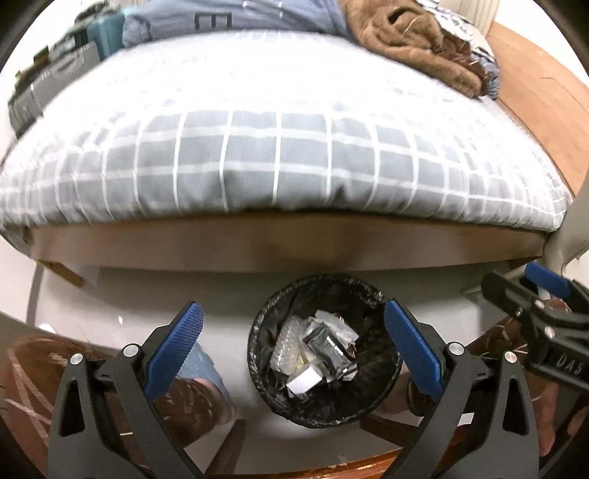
Point (171, 234) — depth in millimetres? Roughly is fine. Number only. -> 272
Point (267, 126) — depth in millimetres? Roughly is fine. Number only. -> 193
Point (337, 182) — depth in millimetres? Roughly is fine. Number only. -> 199
Point (282, 102) — depth in millimetres? Roughly is fine. Number only. -> 208
Point (476, 262) — depth in millimetres? Roughly is fine. Number only. -> 449
